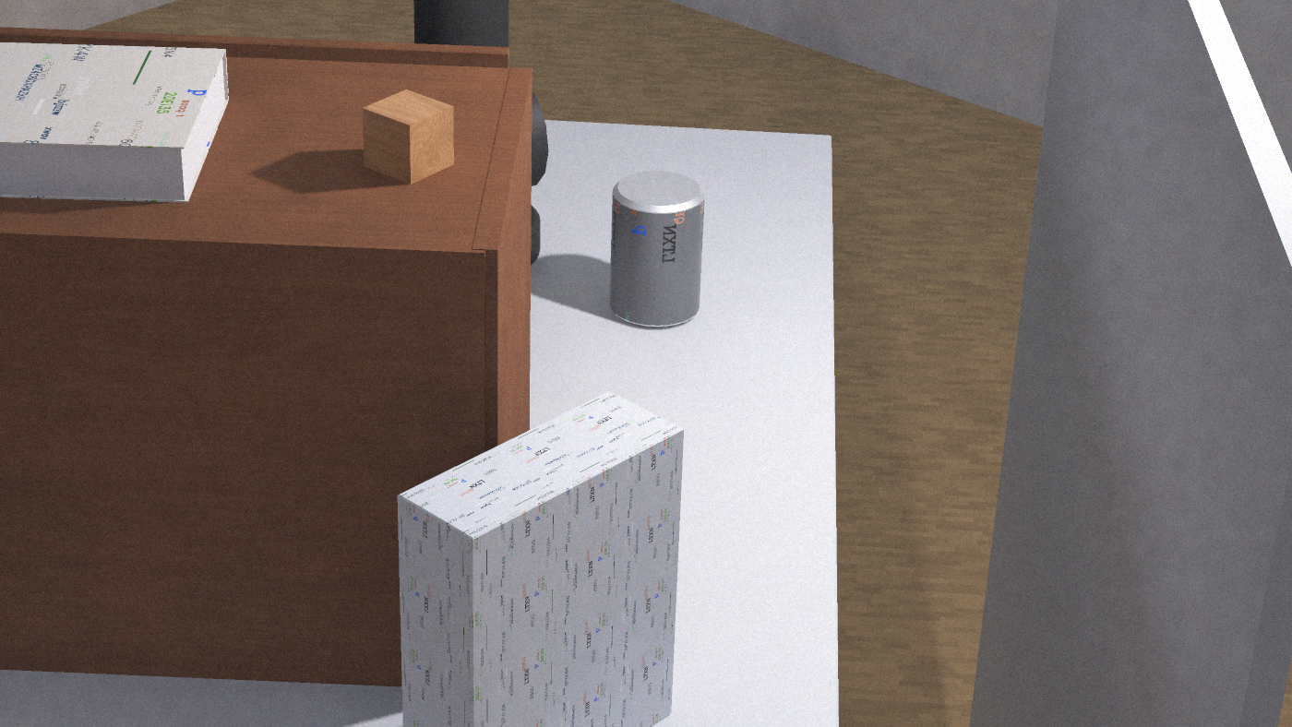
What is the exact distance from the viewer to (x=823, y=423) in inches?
70.36

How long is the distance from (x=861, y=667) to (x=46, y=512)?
173.4 centimetres

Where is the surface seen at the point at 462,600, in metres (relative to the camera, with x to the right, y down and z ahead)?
(-0.100, 0.129, 1.288)

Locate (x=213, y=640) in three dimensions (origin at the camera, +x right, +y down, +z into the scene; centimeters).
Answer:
(-27.0, 17.3, 147.3)

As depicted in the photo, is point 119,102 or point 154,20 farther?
point 154,20

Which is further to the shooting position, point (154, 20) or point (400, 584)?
point (154, 20)

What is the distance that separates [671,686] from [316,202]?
0.369 meters

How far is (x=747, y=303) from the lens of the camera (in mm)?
1953

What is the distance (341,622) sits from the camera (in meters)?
1.463

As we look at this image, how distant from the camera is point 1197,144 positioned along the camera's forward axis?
4.803 ft

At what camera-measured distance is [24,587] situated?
1.457m

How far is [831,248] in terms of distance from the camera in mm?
2047

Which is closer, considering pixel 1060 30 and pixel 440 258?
pixel 440 258

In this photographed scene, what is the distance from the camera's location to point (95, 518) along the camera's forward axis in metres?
1.431

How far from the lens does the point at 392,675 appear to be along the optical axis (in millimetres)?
1482

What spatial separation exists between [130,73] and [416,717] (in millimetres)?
436

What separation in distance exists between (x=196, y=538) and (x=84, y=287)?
178mm
